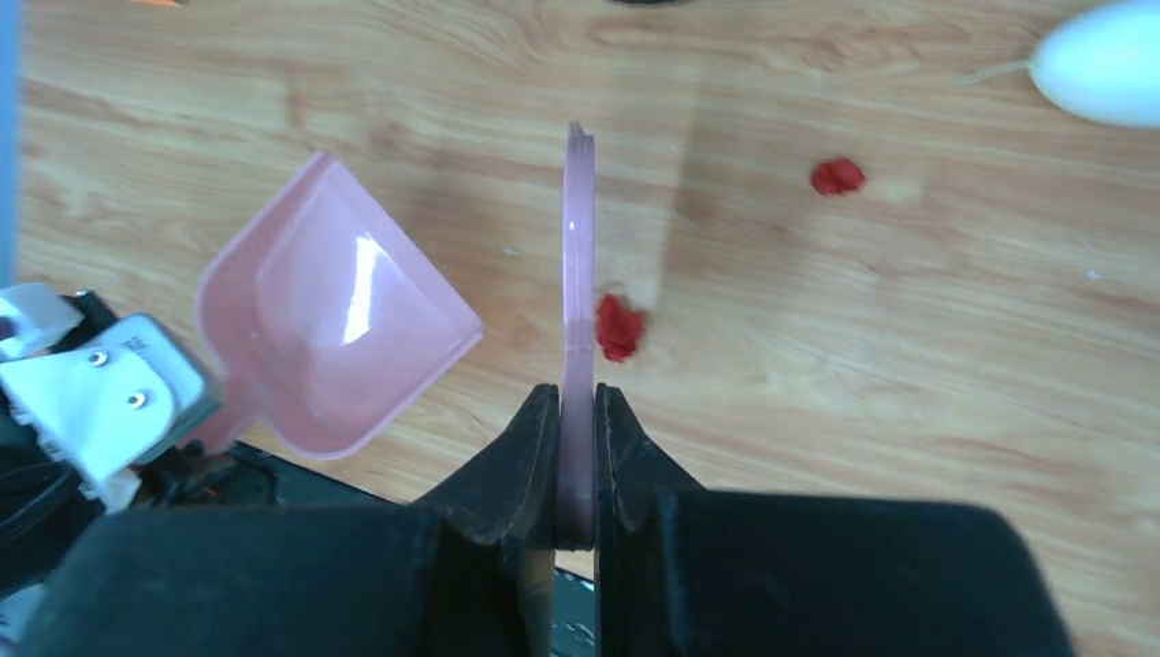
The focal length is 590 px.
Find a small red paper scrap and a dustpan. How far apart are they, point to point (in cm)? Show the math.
Small red paper scrap: at (835, 178), depth ≈ 32.4 cm
Dustpan: at (335, 322), depth ≈ 33.6 cm
Difference across the image ≈ 29.3 cm
Depth difference = 33.6 - 32.4 = 1.2 cm
Total distance = sqrt(difference across the image^2 + depth difference^2) = sqrt(29.3^2 + 1.2^2) = 29.3 cm
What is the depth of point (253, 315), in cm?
35.2
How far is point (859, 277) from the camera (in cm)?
33.5
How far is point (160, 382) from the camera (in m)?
0.202
